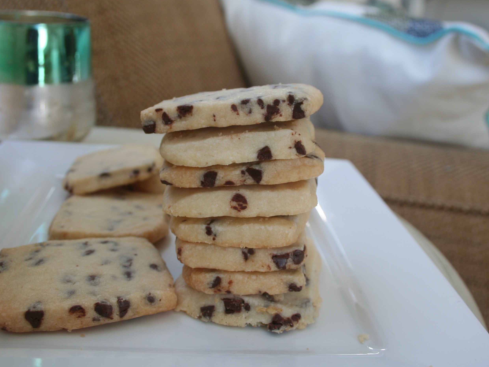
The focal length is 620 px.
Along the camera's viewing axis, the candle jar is 41.8 centimetres out.
